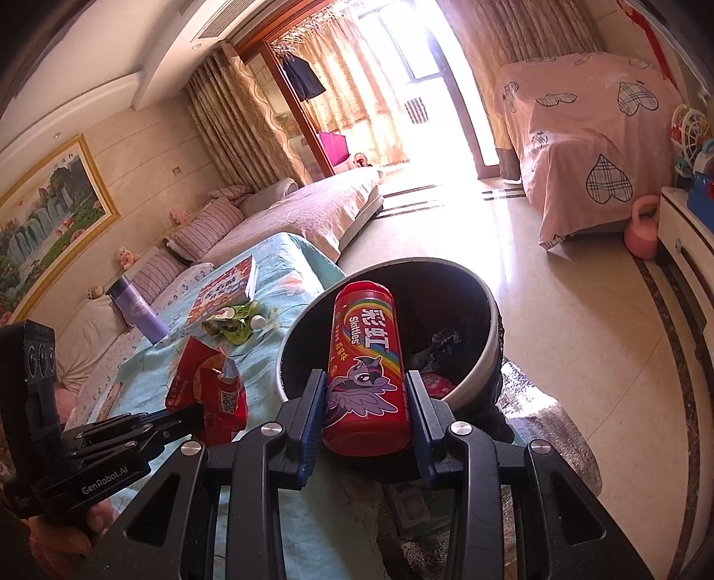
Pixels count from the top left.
Measure the width of the small red canister @ 365,421 from the image. (Unit: cm) Tell me briefly.
About 3.2 centimeters.

What's the depth of the purple bottle @ 137,312 in this frame? (Unit: cm) Tell me briefly.
Its depth is about 49.4 centimeters.

How far is the small red canister @ 365,421 away from the trash bin @ 435,292? (Unit: cm) Tell me briefly.
My estimate is 22.7 centimeters.

Is the trash bin @ 435,292 farther from the camera than the small red canister @ 365,421, or is it the other way around? Tell me briefly.
The trash bin is further.

